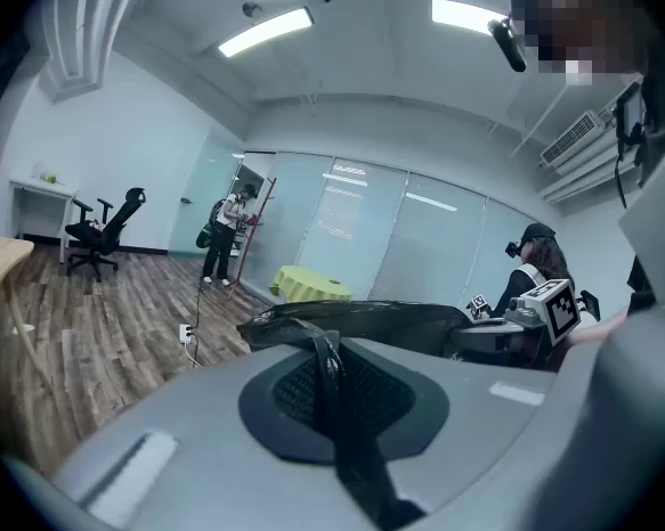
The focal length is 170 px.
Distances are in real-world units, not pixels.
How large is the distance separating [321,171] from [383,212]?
3.756 ft

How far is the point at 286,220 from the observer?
2.544m

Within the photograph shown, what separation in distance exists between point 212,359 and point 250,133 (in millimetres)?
3928

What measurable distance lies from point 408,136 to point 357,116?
0.887 m

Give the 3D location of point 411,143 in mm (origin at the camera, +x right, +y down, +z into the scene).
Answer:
(1093, -1699, 1928)

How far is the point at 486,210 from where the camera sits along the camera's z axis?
1674 mm

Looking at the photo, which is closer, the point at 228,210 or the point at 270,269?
the point at 228,210

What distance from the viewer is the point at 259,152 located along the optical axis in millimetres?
2767

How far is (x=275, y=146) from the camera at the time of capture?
2.628 m

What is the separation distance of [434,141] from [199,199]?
3902mm

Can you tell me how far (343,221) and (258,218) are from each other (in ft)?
3.873

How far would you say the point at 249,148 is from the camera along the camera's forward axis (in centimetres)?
283.0

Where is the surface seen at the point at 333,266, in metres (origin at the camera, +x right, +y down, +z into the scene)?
(0.015, 0.008, 2.330)

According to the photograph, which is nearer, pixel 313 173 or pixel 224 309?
pixel 224 309

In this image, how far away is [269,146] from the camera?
2.666 metres

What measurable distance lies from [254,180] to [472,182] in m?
3.622

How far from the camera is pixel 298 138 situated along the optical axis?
2476mm

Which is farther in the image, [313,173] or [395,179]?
[313,173]

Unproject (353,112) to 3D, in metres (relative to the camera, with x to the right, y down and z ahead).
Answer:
(0.318, -2.459, 2.158)

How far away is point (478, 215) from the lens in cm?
172.0

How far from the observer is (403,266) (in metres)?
2.053
